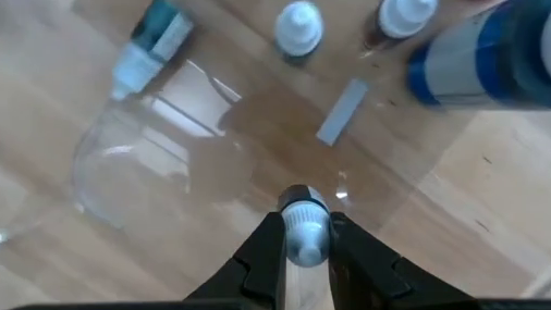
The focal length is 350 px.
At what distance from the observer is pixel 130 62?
15.3 cm

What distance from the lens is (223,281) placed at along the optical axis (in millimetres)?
64

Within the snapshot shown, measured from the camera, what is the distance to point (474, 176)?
0.582 feet

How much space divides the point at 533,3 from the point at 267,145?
0.116m

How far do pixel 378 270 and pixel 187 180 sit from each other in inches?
5.08

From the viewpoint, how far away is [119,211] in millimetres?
181

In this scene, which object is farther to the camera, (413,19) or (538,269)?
(538,269)

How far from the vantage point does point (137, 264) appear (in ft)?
0.605

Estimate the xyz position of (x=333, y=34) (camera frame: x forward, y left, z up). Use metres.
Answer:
(0.170, -0.028, 0.058)

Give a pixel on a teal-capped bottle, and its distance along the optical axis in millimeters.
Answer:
(148, 40), 151 millimeters

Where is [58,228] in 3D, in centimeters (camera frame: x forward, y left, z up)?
(18.3, 11.5, -3.9)

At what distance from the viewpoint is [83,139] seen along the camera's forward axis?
0.178 metres

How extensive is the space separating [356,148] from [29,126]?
0.543 ft

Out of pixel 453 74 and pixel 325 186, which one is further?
pixel 325 186

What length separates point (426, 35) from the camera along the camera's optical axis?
16.9 cm

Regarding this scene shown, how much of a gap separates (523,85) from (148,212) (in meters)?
0.166

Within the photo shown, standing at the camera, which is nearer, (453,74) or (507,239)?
(453,74)

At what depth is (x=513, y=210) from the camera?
0.586ft
